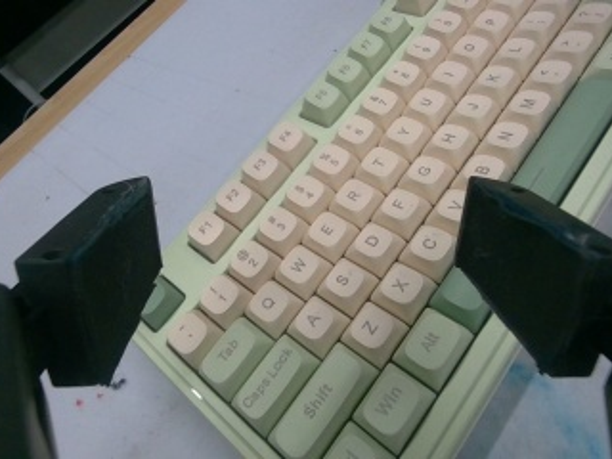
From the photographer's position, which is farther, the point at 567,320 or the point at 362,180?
the point at 362,180

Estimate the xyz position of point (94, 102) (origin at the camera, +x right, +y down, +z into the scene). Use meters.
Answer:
(-0.183, -0.110, 0.349)

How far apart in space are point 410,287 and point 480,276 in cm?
5.2

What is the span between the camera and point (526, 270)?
84 millimetres

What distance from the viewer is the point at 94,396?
0.650 feet

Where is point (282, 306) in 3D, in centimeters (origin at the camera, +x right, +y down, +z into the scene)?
(-0.9, 3.0, 15.8)

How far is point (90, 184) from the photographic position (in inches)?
11.40

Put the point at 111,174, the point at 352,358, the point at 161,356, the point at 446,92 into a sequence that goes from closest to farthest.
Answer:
the point at 352,358
the point at 161,356
the point at 446,92
the point at 111,174

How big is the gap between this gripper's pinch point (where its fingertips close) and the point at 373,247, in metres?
0.059

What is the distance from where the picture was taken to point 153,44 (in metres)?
0.368

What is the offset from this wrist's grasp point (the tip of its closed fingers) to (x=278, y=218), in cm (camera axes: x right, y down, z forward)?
(-1.2, 0.0, 6.8)

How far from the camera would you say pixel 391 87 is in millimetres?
198

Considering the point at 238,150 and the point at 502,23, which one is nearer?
the point at 502,23

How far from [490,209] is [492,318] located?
0.065 metres

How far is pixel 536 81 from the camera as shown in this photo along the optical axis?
7.00 inches

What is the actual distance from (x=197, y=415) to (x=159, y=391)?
0.081 ft

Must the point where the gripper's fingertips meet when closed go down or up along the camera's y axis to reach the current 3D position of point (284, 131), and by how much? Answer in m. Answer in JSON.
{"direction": "up", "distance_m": 0.042}

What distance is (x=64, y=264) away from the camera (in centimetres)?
6.7

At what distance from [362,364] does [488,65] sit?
0.479ft

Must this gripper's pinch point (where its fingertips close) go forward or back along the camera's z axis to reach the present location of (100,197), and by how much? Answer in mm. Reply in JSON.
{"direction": "back", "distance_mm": 17}

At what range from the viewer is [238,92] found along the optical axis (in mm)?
291

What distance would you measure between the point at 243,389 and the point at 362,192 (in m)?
0.090

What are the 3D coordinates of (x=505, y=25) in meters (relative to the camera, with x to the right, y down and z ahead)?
(0.095, -0.097, 0.200)

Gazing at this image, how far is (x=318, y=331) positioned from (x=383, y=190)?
0.066 metres

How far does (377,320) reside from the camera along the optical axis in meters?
0.145

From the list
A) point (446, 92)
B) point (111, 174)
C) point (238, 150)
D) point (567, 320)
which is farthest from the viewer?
point (111, 174)
